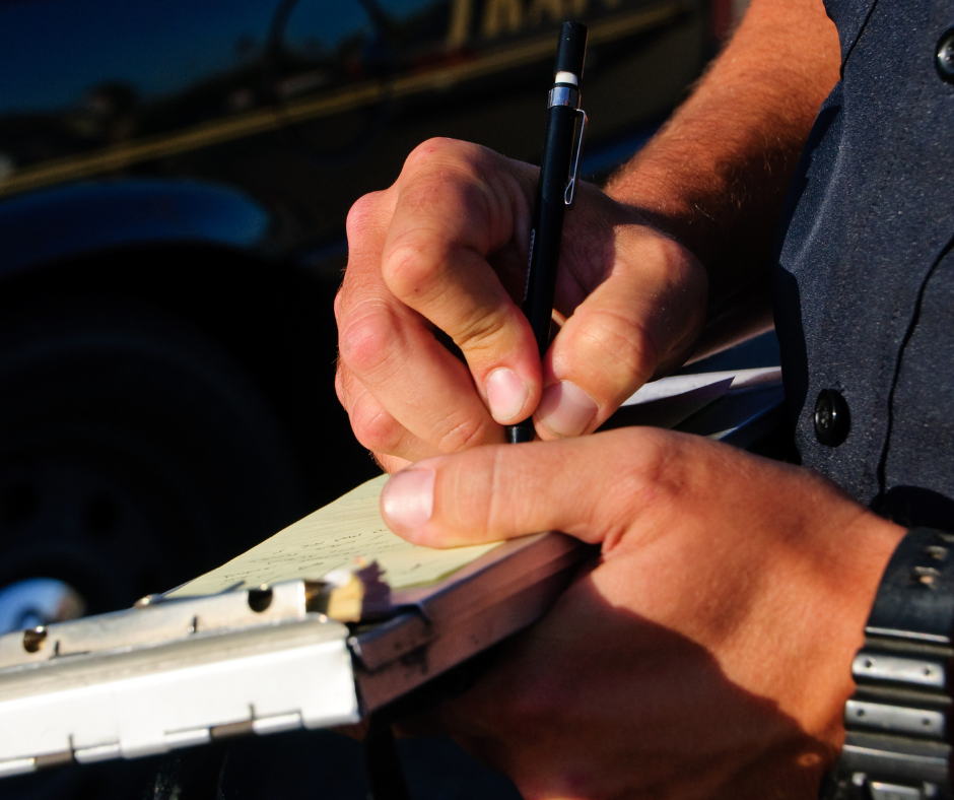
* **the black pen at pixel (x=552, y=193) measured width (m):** 0.01
